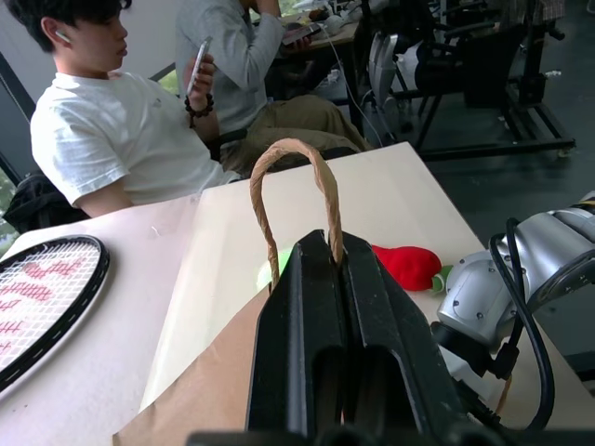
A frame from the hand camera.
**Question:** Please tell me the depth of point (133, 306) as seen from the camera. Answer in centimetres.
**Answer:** 46.0 cm.

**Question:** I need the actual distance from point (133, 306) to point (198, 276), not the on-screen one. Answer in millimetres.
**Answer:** 88 mm.

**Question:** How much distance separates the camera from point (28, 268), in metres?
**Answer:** 0.568 m.

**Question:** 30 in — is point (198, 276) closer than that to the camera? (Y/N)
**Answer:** Y.

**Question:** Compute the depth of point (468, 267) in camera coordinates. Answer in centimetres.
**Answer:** 27.1 cm.

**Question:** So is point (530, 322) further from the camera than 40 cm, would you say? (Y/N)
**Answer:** N.

